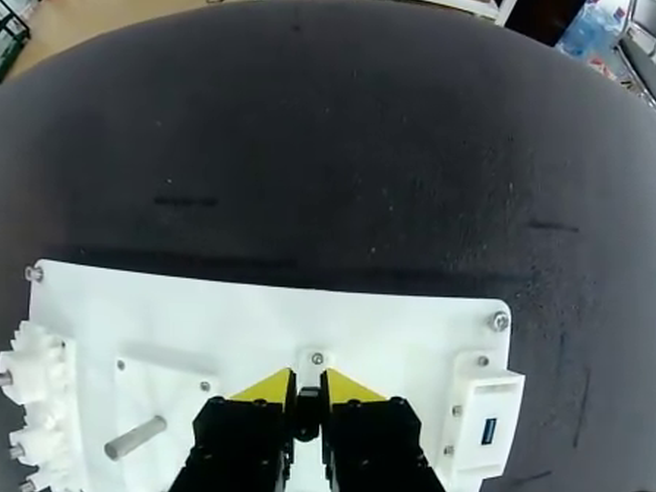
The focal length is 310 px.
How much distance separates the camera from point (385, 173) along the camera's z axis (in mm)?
156

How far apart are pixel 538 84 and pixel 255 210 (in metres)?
0.224

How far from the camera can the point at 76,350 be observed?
0.129 metres

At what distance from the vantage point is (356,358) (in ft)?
0.428

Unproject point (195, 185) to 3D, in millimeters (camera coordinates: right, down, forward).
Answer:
(-72, -34, 156)

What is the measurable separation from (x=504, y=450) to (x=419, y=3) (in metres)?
0.310

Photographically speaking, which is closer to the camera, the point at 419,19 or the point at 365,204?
the point at 365,204

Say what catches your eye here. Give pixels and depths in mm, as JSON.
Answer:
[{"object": "USB plug", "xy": [305, 420], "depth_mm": 88}]

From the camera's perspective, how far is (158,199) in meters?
0.154

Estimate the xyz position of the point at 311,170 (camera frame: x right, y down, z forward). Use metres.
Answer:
(-0.009, -0.039, 0.156)

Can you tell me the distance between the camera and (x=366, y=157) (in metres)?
0.158

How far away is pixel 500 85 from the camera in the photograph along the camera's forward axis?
0.170 metres

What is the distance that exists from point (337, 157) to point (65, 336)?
0.635 ft

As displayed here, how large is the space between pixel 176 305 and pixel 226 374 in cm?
4.1

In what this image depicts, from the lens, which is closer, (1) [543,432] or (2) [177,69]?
(1) [543,432]

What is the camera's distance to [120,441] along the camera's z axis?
0.273 ft

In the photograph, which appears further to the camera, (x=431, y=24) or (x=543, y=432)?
(x=431, y=24)

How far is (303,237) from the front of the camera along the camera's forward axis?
0.150 m
